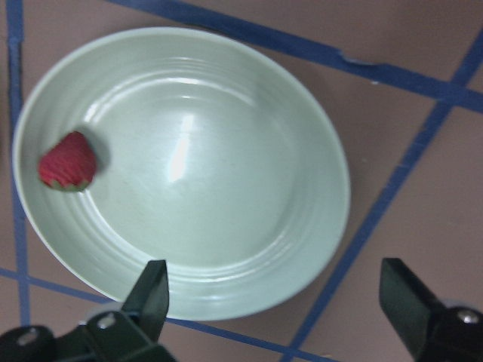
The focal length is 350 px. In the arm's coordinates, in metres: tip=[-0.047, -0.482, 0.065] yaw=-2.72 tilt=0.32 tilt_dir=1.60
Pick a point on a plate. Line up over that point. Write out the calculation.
Plate: at (222, 179)
Spot straight below the gripper: (281, 192)
Error right in the picture ≈ -0.036 m
Error up in the picture ≈ 0.008 m
Picture right, in the arm's axes = (cos(yaw), sin(yaw)) = (cos(-2.72), sin(-2.72)) = (-0.912, -0.409)
Picture up, in the arm's axes = (-sin(yaw), cos(yaw)) = (0.409, -0.912)
Move = error right × picture right + error up × picture up = -0.036 × (-0.912, -0.409) + 0.008 × (0.409, -0.912) = (0.036, 0.007) m
Target = tip + move = (-0.047, -0.482) + (0.036, 0.007) = (-0.011, -0.475) m
Length of the move = √(0.036² + 0.007²) = 0.037 m
Lined up already (within 0.02 m)? 0.037 ≥ 0.02, so no
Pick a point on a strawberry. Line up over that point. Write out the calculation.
Strawberry: at (68, 167)
Spot straight below the gripper: (281, 192)
Error right in the picture ≈ -0.117 m
Error up in the picture ≈ 0.025 m
Picture right, in the arm's axes = (cos(yaw), sin(yaw)) = (cos(-2.72), sin(-2.72)) = (-0.912, -0.409)
Picture up, in the arm's axes = (-sin(yaw), cos(yaw)) = (0.409, -0.912)
Move = error right × picture right + error up × picture up = -0.117 × (-0.912, -0.409) + 0.025 × (0.409, -0.912) = (0.117, 0.025) m
Target = tip + move = (-0.047, -0.482) + (0.117, 0.025) = (0.070, -0.457) m
Length of the move = √(0.117² + 0.025²) = 0.120 m
Lined up already (within 0.02 m)? 0.120 ≥ 0.02, so no
